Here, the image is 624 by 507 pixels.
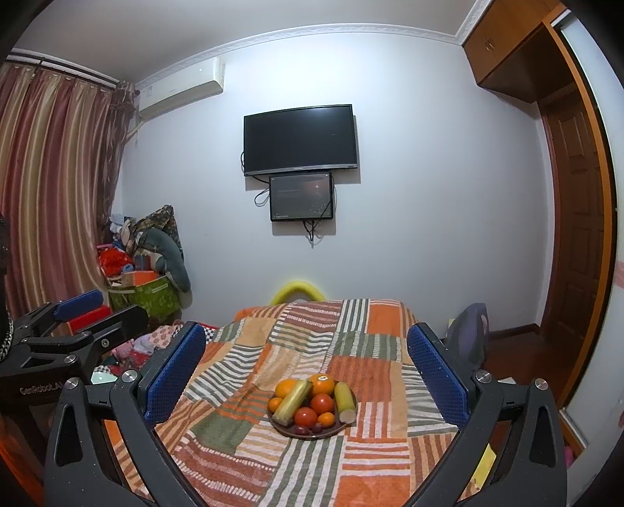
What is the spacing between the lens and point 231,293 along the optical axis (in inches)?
66.59

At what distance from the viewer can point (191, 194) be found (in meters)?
1.609

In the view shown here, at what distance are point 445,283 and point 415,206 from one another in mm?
566

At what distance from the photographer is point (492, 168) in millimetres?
1234

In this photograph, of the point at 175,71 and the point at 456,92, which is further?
the point at 175,71

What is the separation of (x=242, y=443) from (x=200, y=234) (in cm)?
155.0

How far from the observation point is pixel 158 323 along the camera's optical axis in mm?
1151

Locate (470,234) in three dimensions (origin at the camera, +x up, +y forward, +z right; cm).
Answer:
(16.2, 135.2, 111.7)

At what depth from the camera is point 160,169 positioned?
1617 millimetres

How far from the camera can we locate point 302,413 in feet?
1.297

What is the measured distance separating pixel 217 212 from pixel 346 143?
98.4 cm

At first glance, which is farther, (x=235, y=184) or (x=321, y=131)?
(x=235, y=184)

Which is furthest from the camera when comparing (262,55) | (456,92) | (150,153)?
(150,153)

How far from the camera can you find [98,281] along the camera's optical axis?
128.6 cm

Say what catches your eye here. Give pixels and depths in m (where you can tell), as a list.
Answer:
- full striped curtain [51, 187]
- smaller screen [301, 198]: 1.420 m
- wall TV [300, 139]: 1.359 m
- yellow foam arch [297, 293]: 1.580 m
- patchwork blanket [242, 460]: 0.297 m

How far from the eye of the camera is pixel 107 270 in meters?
1.338

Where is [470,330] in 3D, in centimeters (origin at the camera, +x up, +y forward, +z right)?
(-44.7, 120.8, 103.5)

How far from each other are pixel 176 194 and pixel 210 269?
0.643 metres
